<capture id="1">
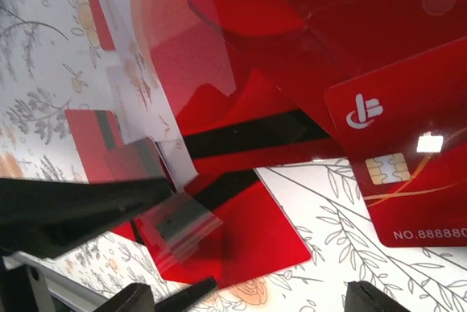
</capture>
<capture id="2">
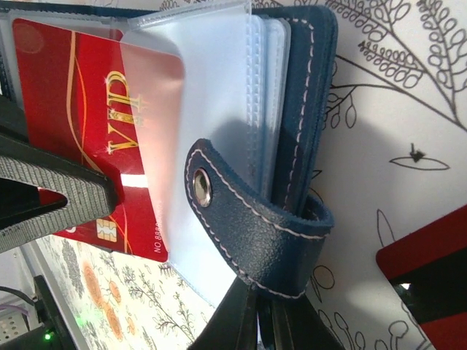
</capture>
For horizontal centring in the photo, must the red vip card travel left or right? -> Right.
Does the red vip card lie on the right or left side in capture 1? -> Right.
